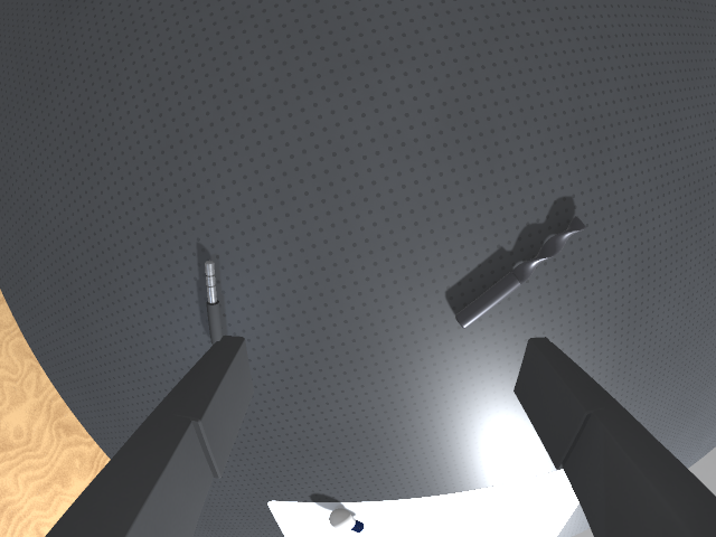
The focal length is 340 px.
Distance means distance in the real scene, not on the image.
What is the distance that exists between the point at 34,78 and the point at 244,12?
0.205 m

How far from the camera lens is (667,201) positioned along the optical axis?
19.8cm

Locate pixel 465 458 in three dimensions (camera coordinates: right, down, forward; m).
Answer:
(0.102, 0.180, 0.281)

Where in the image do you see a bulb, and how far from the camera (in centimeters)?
[345, 520], 29.0 centimeters

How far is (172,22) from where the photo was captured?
164mm

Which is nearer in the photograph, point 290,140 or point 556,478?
point 290,140

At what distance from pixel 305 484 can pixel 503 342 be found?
23.6cm

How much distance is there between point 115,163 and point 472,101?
24.4 cm

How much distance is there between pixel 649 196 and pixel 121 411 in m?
0.518

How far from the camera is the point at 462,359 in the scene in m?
0.242

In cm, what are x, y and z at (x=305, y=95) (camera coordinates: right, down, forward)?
(-3.1, -10.2, 18.4)

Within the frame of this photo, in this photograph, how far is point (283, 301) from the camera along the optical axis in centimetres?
22.8

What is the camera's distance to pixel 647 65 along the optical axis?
0.535 ft

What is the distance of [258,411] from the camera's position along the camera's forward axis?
0.858 ft

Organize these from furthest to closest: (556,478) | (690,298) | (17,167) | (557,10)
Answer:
(556,478) > (690,298) > (17,167) > (557,10)

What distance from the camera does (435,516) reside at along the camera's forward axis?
0.317 meters

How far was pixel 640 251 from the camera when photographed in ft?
0.696

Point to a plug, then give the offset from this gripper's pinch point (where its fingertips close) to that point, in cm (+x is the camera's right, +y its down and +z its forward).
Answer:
(213,304), offset (-10.8, -0.5, 12.4)

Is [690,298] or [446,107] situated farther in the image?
[690,298]
